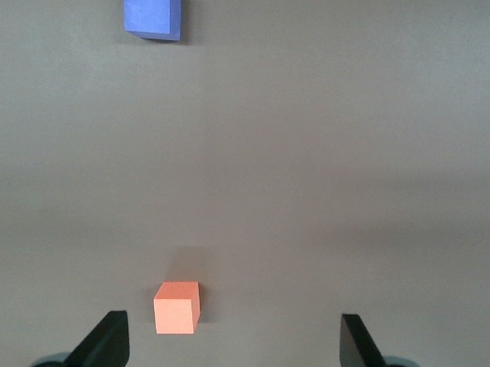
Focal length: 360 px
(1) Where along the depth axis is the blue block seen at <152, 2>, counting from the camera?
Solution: 45.8 centimeters, roughly.
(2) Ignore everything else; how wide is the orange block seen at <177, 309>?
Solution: I'd say 7.2 centimeters.
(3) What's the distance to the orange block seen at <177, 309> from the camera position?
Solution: That's 56.9 centimeters.
